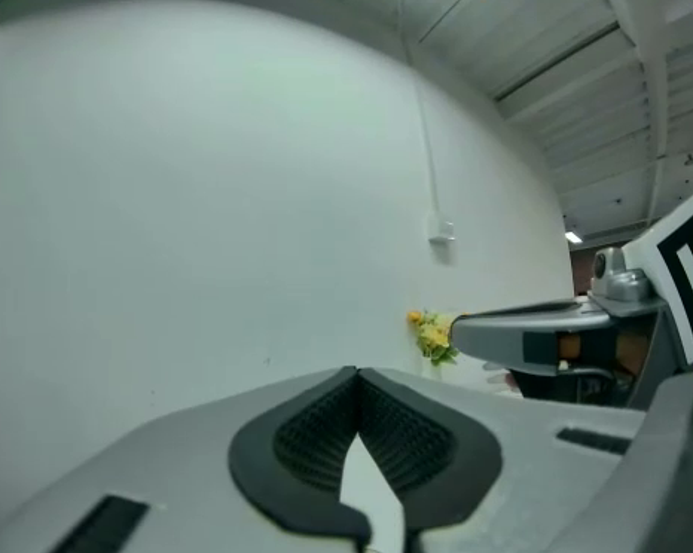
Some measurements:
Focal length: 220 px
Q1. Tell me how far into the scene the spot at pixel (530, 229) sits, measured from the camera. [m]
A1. 1.142 m

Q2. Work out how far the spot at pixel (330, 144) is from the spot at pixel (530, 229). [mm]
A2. 1329 mm

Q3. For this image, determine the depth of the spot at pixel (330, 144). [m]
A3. 0.575 m

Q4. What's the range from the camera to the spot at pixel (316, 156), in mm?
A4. 551 mm

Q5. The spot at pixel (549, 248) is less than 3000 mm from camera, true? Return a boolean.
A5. true

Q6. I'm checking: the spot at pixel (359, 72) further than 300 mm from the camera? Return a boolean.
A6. true

